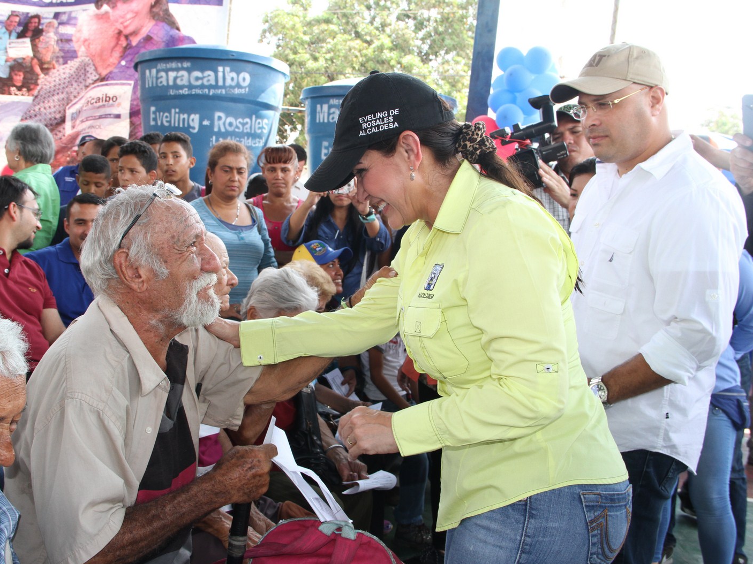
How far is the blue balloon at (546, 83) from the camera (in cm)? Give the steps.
Edge pixels: (531, 81), (559, 81)
Real size ~ 28.7 cm
Size in pixels = 559 - 531 = 28 px
Focal length ~ 640 px
Distance = focal length * real size / size in pixels = 640 * 28.7 / 28 = 656.0 cm
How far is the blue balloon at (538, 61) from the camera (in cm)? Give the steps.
Edge pixels: (524, 60), (552, 60)
Real size ~ 29.0 cm
Size in pixels = 552 - 524 = 28 px
Distance = focal length * real size / size in pixels = 640 * 29.0 / 28 = 662.9 cm
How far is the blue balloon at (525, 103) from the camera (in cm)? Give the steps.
Edge pixels: (530, 87), (530, 116)
Real size ~ 29.8 cm
Size in pixels = 116 - 87 = 29 px
Distance = focal length * real size / size in pixels = 640 * 29.8 / 29 = 657.7 cm
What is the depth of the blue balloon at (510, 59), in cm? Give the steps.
Edge pixels: (496, 63), (521, 52)
Real size ~ 30.8 cm
Size in pixels = sqrt((521 - 496)**2 + (63 - 52)**2) = 27 px
Distance = focal length * real size / size in pixels = 640 * 30.8 / 27 = 730.1 cm
